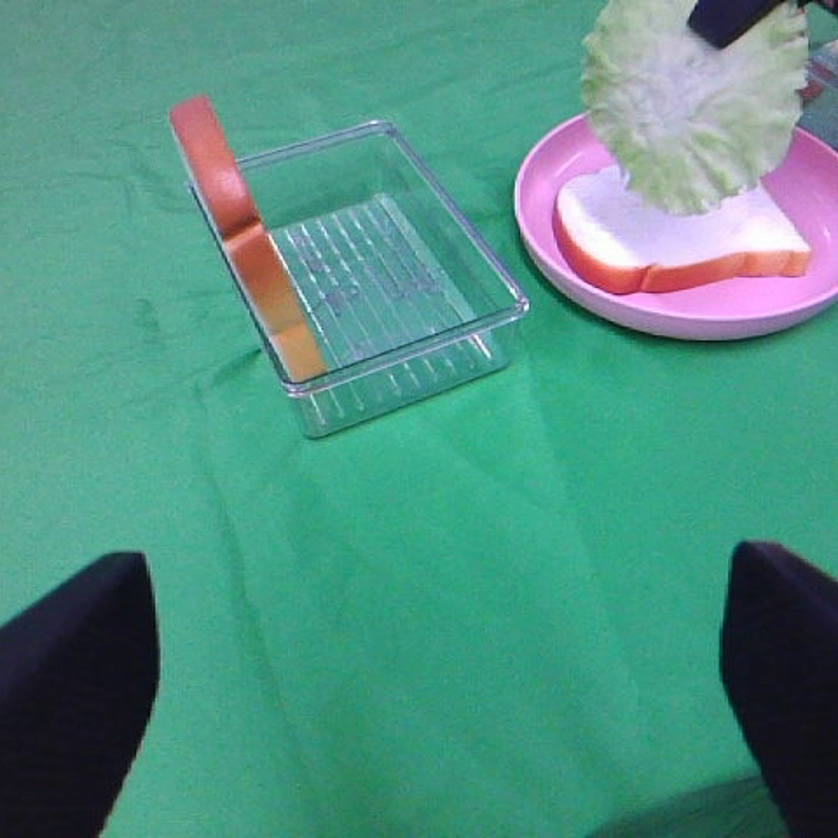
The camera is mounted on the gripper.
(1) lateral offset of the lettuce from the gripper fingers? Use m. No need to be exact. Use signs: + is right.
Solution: 0.13
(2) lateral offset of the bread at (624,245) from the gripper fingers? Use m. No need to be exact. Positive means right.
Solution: 0.11
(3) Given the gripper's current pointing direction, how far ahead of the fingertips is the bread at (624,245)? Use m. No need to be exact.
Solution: 0.39
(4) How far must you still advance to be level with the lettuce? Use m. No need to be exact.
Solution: 0.34
